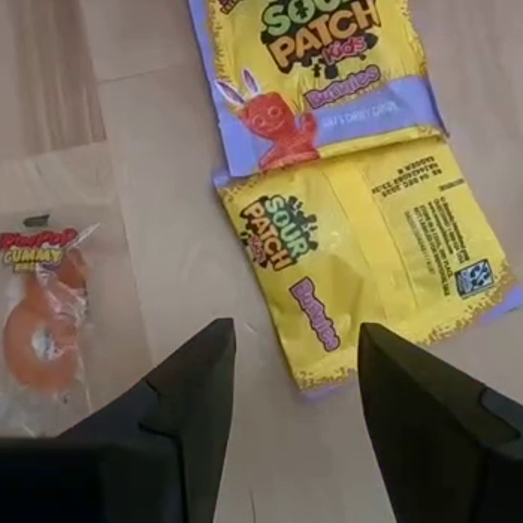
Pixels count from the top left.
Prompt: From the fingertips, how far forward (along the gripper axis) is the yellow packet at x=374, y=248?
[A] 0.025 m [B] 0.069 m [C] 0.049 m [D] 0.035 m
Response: [C] 0.049 m

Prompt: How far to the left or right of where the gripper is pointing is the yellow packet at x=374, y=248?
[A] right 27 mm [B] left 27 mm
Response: [A] right 27 mm

